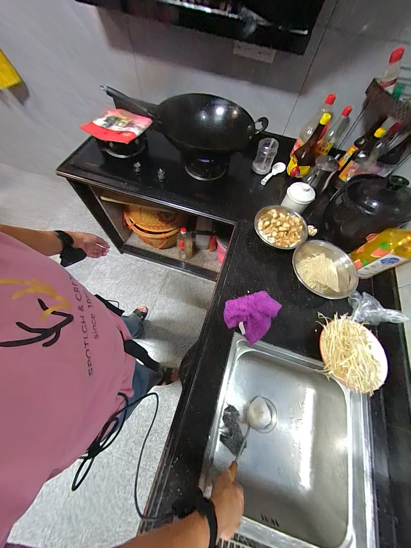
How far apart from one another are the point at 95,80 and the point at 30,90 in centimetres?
51.8

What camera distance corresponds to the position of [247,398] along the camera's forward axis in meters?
0.705

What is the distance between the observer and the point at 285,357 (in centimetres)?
59.9

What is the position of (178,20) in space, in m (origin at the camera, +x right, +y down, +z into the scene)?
(-0.107, -0.990, 0.698)

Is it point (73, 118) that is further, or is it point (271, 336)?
point (73, 118)

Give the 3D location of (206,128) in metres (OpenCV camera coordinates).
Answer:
(0.003, -0.716, 0.882)

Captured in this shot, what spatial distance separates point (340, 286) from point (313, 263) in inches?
4.88

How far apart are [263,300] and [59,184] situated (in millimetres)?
2125

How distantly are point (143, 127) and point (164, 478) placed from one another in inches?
48.72

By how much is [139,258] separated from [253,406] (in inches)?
49.66

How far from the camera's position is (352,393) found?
562mm

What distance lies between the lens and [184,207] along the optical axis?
80.3 cm

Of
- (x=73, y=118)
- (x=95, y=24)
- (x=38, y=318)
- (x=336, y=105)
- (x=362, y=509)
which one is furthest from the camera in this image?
(x=73, y=118)

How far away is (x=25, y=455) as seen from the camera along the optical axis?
0.147 m

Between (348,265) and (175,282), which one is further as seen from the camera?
(175,282)

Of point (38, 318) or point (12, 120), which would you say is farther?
point (12, 120)

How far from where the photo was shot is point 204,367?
1.864ft

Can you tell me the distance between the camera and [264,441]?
0.672 meters

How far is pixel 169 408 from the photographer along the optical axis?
3.626 ft

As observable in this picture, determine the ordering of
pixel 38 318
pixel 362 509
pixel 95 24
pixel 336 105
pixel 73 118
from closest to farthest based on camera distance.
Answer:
pixel 38 318 < pixel 362 509 < pixel 95 24 < pixel 336 105 < pixel 73 118

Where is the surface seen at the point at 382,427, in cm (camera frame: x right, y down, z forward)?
(50.3, 43.6, 50.8)

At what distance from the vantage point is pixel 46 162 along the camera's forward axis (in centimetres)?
154.9

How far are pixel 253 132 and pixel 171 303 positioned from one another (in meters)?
1.139
